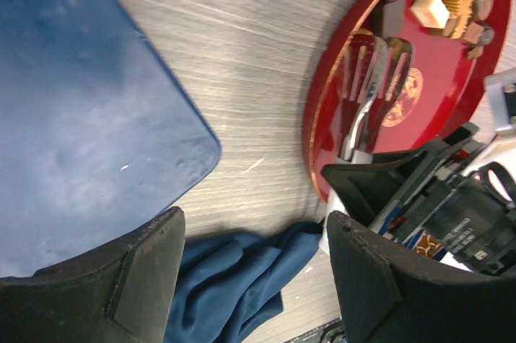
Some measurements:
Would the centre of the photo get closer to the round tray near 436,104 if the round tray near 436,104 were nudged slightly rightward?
No
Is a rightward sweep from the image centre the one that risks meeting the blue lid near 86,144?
No
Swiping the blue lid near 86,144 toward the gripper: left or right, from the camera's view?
Right
